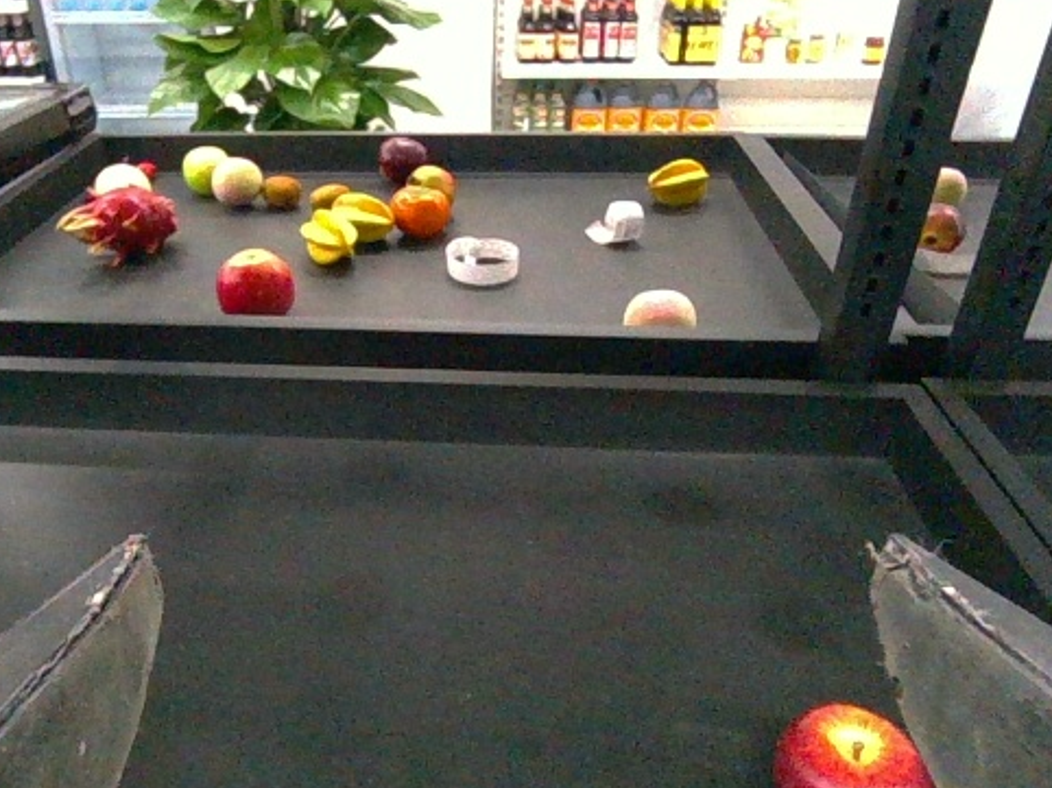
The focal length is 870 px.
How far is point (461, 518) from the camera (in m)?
0.742
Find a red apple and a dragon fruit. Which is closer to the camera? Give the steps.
Red apple: at (254, 276), depth ≈ 104.3 cm
Dragon fruit: at (127, 221), depth ≈ 118.8 cm
Compare the depths: 104.3 < 118.8
Closer to the camera: red apple
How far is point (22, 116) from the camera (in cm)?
143.3
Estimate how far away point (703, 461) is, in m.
0.802
